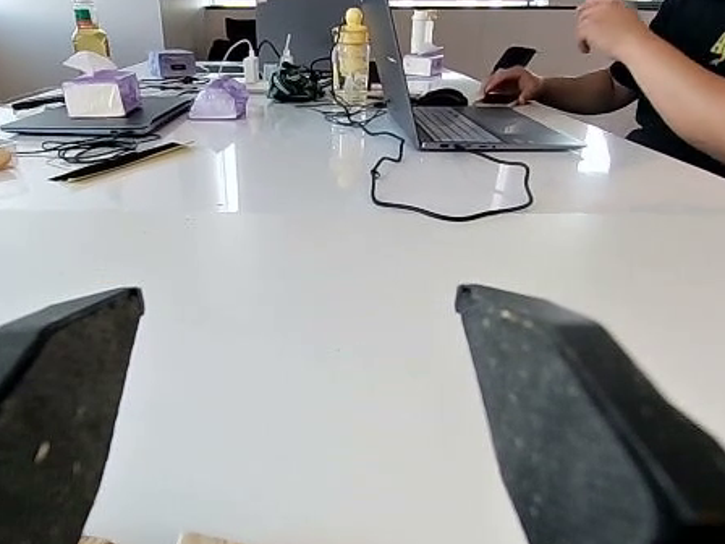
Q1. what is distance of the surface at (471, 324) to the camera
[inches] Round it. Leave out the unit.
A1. 4

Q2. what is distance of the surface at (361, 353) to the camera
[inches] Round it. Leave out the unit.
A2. 11

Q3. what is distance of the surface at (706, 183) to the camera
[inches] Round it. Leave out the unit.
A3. 25

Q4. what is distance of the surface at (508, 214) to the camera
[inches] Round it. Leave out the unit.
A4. 20

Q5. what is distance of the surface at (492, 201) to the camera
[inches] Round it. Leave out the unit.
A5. 21

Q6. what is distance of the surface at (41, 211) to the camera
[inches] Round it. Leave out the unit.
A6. 18

